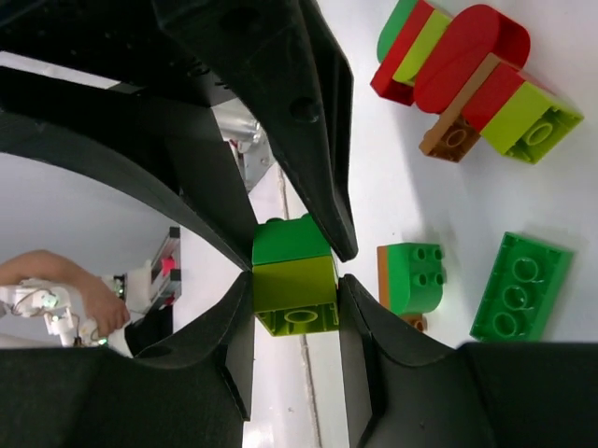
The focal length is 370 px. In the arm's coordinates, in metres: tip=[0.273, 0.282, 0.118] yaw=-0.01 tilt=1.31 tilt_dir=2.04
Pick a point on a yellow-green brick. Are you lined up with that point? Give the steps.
Yellow-green brick: at (534, 120)
Where the gripper would land if it went straight down: (298, 281)
Error right in the image ≈ 0.049 m
Error up in the image ≈ 0.074 m
Image right, in the arm's axes = (cos(yaw), sin(yaw)) = (cos(-0.01), sin(-0.01)) = (1.000, -0.010)
Image up, in the arm's axes = (-sin(yaw), cos(yaw)) = (0.010, 1.000)
Move = error right * image right + error up * image up = 0.049 * (1.000, -0.010) + 0.074 * (0.010, 1.000) = (0.050, 0.074) m
New position = tip + move = (0.273, 0.282) + (0.050, 0.074) = (0.323, 0.356) m
Length of the move = sqrt(0.050^2 + 0.074^2) = 0.089 m
Lined up (within 0.02 m)? 0.089 >= 0.02, so no
